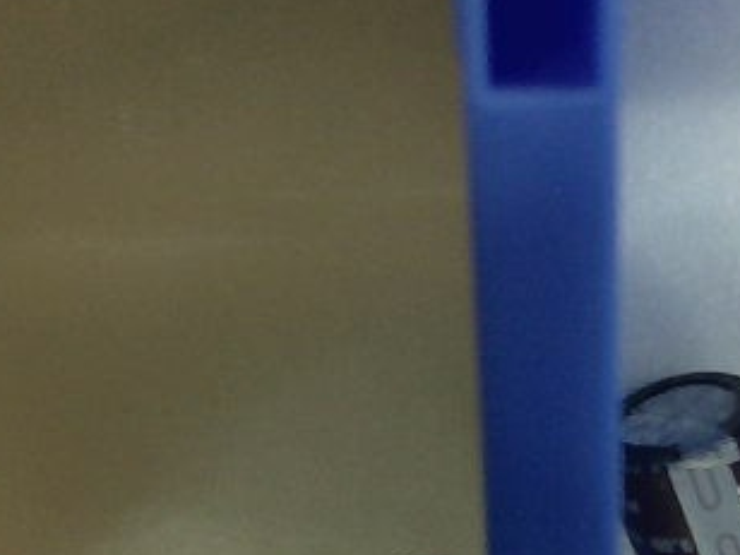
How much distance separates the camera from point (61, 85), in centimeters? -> 22.5
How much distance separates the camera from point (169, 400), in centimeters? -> 24.4
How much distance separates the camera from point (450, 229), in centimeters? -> 22.4
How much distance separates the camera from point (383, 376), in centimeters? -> 23.7
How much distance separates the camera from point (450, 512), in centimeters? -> 24.5
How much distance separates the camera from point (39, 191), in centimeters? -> 23.2
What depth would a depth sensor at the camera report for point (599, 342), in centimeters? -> 9.2
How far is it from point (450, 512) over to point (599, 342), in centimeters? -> 16.0
